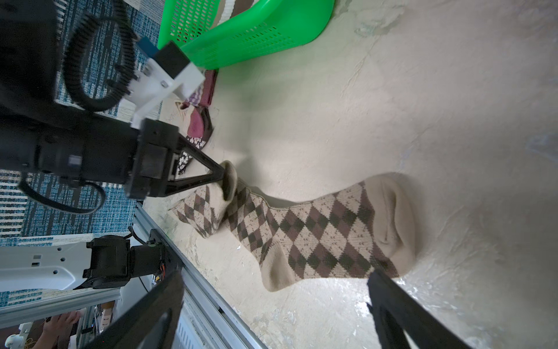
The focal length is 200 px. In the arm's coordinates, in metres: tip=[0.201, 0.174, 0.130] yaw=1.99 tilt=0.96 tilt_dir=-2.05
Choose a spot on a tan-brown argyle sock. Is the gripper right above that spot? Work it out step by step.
Tan-brown argyle sock: pixel (343, 234)
Going straight down, the gripper lands at: (362, 256)
Gap right in the image ≈ -0.016 m
Gap up in the image ≈ 0.017 m
Image right, in the arm's axes = (cos(yaw), sin(yaw)) = (cos(1.99), sin(1.99)) = (-0.407, 0.913)
Image up, in the arm's axes = (-sin(yaw), cos(yaw)) = (-0.913, -0.407)
Move = gap right × image right + gap up × image up = -0.016 × (-0.407, 0.913) + 0.017 × (-0.913, -0.407) = (-0.009, -0.022) m
New position = tip + move = (0.201, 0.174) + (-0.009, -0.022) = (0.192, 0.152) m
Length of the move = √((-0.009)² + (-0.022)²) = 0.024 m
Lined up (within 0.02 m)? 0.024 ≥ 0.02, so no
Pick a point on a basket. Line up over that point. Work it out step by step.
Basket: pixel (276, 26)
Going straight down, the gripper lands at: (362, 256)
Gap right in the image ≈ -0.049 m
Gap up in the image ≈ 0.224 m
Image right, in the arm's axes = (cos(yaw), sin(yaw)) = (cos(1.99), sin(1.99)) = (-0.407, 0.913)
Image up, in the arm's axes = (-sin(yaw), cos(yaw)) = (-0.913, -0.407)
Move = gap right × image right + gap up × image up = -0.049 × (-0.407, 0.913) + 0.224 × (-0.913, -0.407) = (-0.185, -0.136) m
New position = tip + move = (0.201, 0.174) + (-0.185, -0.136) = (0.016, 0.038) m
Length of the move = √((-0.185)² + (-0.136)²) = 0.230 m
Lined up to begin with (within 0.02 m)? 0.230 ≥ 0.02, so no
